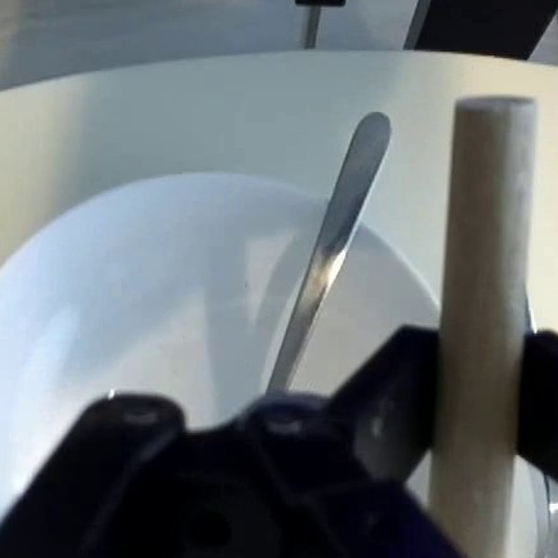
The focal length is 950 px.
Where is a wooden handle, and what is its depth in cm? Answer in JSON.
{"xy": [495, 120], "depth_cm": 14.3}
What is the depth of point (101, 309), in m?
0.346
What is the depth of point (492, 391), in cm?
14.9
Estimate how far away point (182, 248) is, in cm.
34.5
